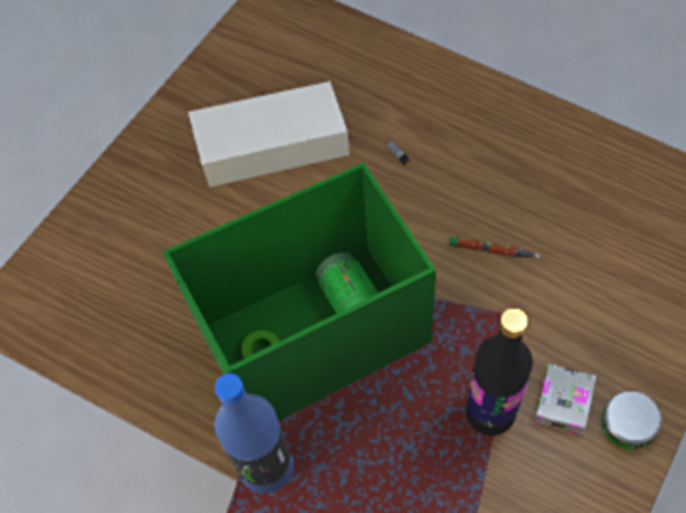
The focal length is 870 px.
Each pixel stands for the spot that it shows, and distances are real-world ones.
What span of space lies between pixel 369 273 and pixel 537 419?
357 millimetres

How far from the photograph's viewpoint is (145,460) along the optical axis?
1958 millimetres

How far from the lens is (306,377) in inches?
47.64

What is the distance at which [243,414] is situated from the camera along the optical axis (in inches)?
40.43

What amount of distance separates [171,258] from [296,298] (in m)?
0.251

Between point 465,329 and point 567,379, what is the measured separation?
179 mm

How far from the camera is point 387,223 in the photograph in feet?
4.090

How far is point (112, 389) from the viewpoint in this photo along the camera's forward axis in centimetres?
132.9

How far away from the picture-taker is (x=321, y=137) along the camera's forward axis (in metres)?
1.475

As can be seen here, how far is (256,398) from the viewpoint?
107.3cm

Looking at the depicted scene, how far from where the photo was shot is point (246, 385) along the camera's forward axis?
3.739ft

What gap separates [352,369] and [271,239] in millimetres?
220

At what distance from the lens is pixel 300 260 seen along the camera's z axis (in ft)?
4.432

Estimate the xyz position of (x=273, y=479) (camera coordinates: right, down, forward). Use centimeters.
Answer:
(-9.5, 30.5, 118.3)

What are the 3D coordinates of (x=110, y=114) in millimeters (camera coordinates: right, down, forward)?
(-611, -370, 2476)

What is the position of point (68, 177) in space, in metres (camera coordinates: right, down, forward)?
(-0.696, -0.193, 2.373)
